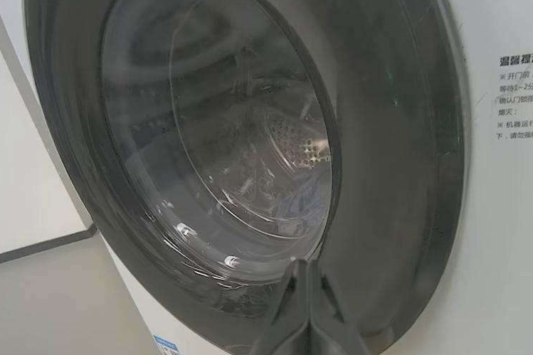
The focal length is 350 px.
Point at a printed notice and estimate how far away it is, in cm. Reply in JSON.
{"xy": [527, 93], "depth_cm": 18.1}
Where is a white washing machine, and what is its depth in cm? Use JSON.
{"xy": [363, 176], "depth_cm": 21.8}
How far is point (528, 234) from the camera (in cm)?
21.3
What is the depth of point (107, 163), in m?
0.417
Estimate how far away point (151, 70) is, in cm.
36.2
